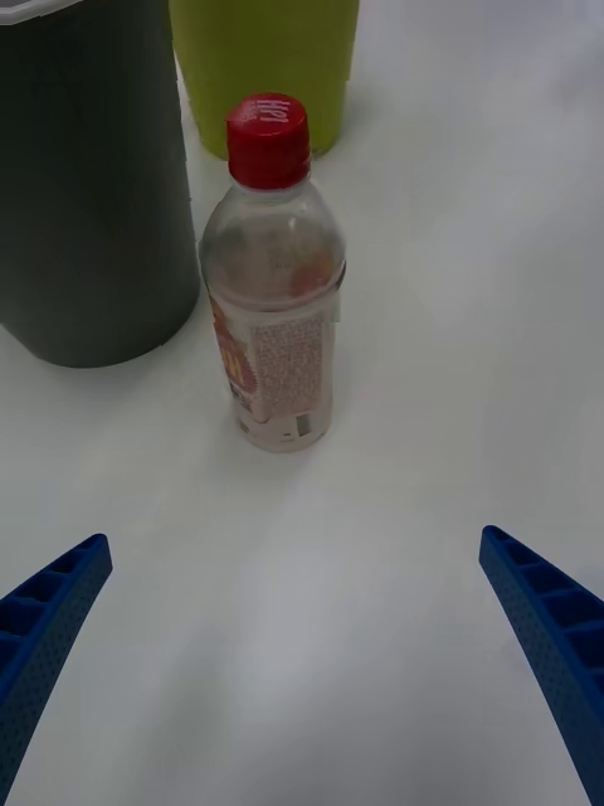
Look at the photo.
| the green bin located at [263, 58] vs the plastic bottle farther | green bin |
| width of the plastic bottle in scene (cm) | 6.5 |
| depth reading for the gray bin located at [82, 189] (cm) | 25.4 |
